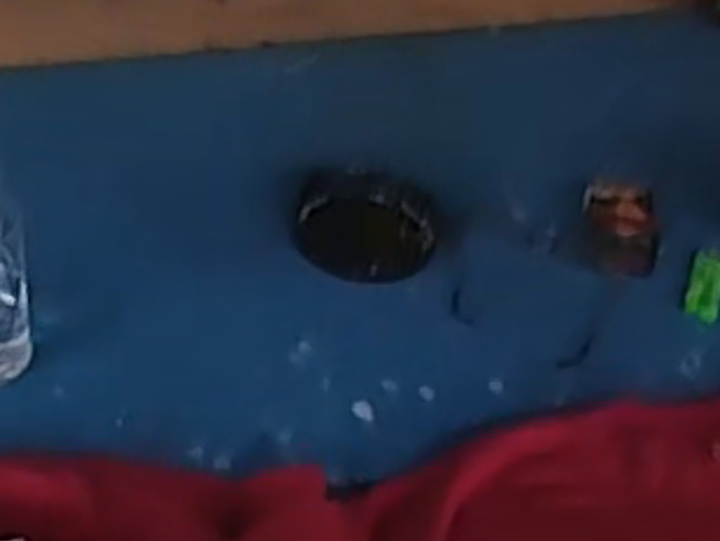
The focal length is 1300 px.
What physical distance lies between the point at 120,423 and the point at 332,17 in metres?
0.58

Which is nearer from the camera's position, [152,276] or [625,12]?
[152,276]

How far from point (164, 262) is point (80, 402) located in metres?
0.14

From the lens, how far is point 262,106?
1.10m

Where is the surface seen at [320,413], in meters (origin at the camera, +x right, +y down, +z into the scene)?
(-0.026, 0.092, 0.823)

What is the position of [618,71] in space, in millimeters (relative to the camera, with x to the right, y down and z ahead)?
(240, -185, 1236)

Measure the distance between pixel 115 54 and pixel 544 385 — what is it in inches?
19.74

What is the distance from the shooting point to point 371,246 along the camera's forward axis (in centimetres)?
95.4

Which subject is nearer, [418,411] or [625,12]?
[418,411]

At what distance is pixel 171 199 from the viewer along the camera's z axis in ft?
3.13

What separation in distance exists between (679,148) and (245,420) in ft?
1.67

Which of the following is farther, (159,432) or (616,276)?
(616,276)

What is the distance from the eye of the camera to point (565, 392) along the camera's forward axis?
87.0cm

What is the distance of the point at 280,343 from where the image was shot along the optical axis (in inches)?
33.90

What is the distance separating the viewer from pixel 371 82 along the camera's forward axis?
116.9 centimetres

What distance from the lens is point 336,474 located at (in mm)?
790

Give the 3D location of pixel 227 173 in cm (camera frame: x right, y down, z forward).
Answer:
(-10.3, -7.4, 99.7)

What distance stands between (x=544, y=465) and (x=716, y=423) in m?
0.13

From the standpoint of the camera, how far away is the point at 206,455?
2.551ft

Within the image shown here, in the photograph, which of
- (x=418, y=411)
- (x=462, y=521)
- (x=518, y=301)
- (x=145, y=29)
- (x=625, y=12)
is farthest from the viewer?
(x=625, y=12)

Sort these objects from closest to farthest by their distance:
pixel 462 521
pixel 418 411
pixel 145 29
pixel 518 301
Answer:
pixel 462 521 < pixel 418 411 < pixel 518 301 < pixel 145 29

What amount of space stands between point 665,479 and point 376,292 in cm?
24.0

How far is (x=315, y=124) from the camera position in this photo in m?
1.09
